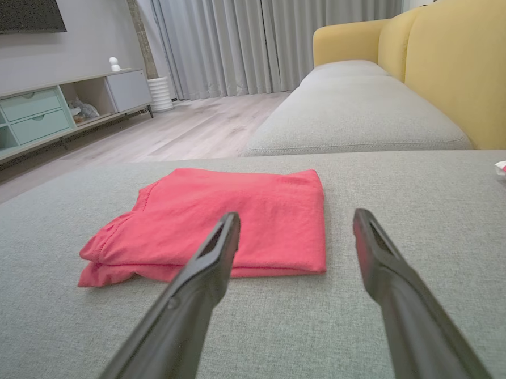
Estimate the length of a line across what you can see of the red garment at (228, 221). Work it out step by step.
Actual span: about 20.7 cm
Endpoints: (100, 229), (323, 216)
Span in the image = sqrt((323 - 100)^2 + (229 - 216)^2) = 223 px
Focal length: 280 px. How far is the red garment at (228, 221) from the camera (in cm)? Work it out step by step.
Distance = focal length * actual span / span in the image = 280 * 20.7 / 223 = 26.0 cm
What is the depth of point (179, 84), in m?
3.791
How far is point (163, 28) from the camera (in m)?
3.487
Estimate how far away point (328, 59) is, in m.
2.650
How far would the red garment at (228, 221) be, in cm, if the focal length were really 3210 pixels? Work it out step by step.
Distance = focal length * actual span / span in the image = 3210 * 20.7 / 223 = 298.0 cm
